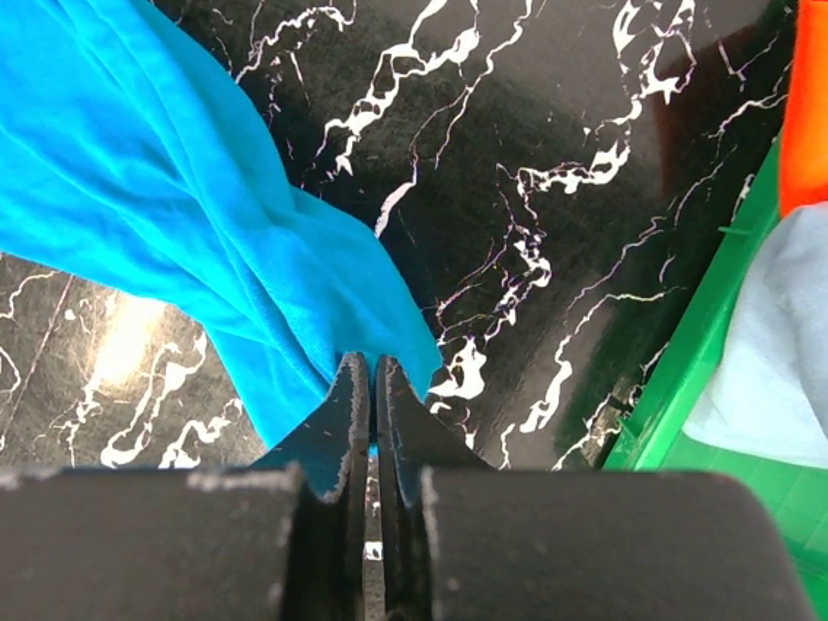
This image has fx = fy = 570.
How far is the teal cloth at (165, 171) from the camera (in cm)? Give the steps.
Actual size ≈ 15.3 cm
Endpoints: (81, 275), (235, 85)
Apparent size = √((235 - 81)² + (275 - 85)²) = 245 px
Distance = focal length · actual size / apparent size = 570 · 15.3 / 245 = 35.6 cm
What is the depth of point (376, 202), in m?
0.34
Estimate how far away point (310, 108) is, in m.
0.34
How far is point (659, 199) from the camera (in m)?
0.33
